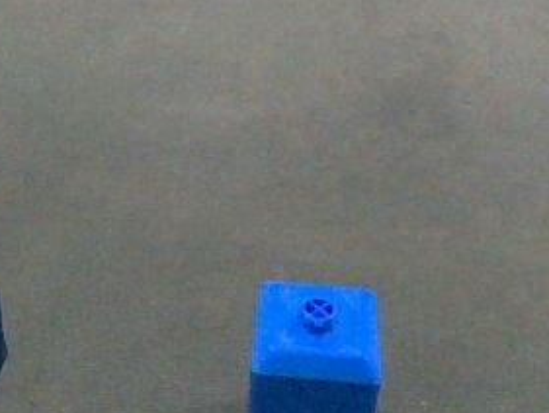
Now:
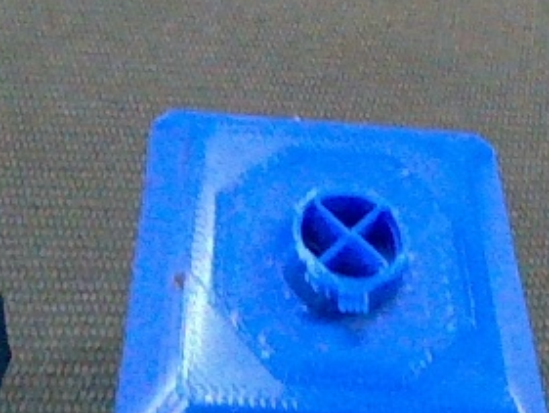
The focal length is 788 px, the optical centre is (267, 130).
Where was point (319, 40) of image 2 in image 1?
[334, 273]
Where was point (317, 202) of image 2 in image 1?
[310, 300]
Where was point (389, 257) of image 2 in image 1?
[330, 314]
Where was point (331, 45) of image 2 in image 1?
[340, 275]
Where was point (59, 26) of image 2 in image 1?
[206, 266]
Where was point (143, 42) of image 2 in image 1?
[247, 273]
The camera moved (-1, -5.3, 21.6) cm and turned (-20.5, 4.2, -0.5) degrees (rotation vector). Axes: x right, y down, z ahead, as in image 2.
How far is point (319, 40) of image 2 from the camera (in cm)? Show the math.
Same point in image 1: (334, 273)
Lens distortion: small
Corrected for the turn = (334, 273) rotated by (20.5, -4.2, 0.5) degrees = (275, -12)
Shift in y = -12 − 40 = -52 px
Pixels from centre = -12 − 130 = -142 px
Depth = (focal length × move down − pixels from centre × move ahead) / shift = (788 × (-5.3) − (-142) × 21.6) / (-52) = (-4176.4 − (-3067.2)) / (-52) = -1109.2 / (-52) = 21.3 cm
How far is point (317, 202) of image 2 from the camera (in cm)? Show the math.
Same point in image 1: (310, 300)
Lens distortion: small
Corrected for the turn = (310, 300) rotated by (20.5, -4.2, 0.5) degrees = (251, 15)
Shift in y = 15 − 202 = -187 px
Pixels from centre = 15 − 130 = -115 px
Depth = (focal length × move down − pixels from centre × move ahead) / shift = (788 × (-5.3) − (-115) × 21.6) / (-187) = (-4176.4 − (-2484)) / (-187) = -1692.4 / (-187) = 9.1 cm
